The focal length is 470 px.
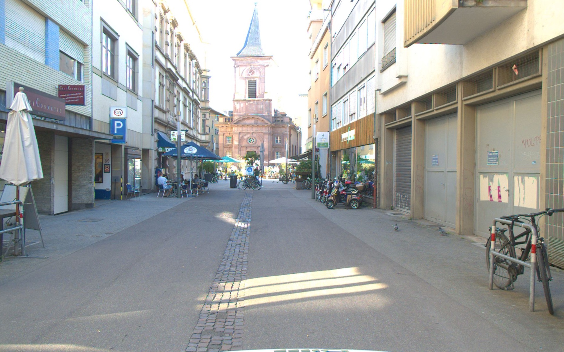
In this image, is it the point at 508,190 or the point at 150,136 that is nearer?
the point at 508,190

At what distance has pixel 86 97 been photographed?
15.0 meters

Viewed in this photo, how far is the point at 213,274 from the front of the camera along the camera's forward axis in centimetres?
734

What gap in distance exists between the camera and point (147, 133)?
27.2 meters

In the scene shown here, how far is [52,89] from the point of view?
14590mm

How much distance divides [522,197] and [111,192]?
61.2ft

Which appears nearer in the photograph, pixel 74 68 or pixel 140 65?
pixel 74 68

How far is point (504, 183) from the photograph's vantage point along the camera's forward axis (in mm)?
10550

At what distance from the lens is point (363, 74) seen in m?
21.9

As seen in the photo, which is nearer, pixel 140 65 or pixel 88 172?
pixel 88 172

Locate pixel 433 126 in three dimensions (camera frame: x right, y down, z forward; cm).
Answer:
(460, -138, 1486)

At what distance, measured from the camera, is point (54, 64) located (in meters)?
14.8

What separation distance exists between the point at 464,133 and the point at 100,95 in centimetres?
1445

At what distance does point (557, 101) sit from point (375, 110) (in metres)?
11.8

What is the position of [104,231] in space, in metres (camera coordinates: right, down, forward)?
(-4.49, 1.38, 11.69)

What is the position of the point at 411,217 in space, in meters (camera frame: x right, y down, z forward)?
(4.06, 1.37, 15.43)

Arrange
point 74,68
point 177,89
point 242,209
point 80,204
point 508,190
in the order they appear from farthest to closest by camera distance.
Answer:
1. point 177,89
2. point 242,209
3. point 80,204
4. point 74,68
5. point 508,190

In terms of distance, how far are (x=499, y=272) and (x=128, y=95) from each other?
2097cm

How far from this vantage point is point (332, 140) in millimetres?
30647

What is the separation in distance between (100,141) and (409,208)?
12567 mm

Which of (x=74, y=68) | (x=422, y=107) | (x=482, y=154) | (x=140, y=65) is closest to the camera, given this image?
(x=482, y=154)

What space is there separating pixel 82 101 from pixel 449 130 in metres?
11.2

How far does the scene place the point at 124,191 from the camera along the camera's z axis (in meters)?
23.3
